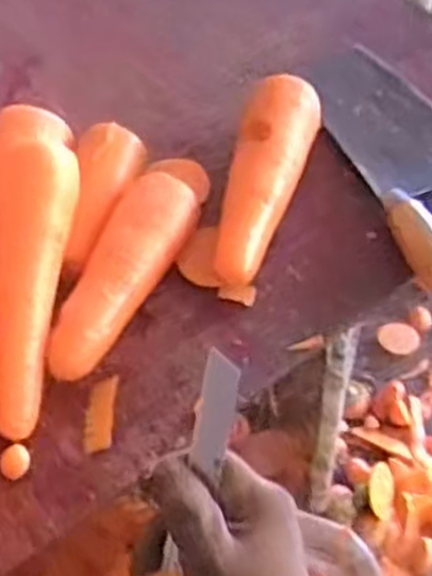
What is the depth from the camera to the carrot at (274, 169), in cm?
60.5
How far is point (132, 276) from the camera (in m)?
0.55
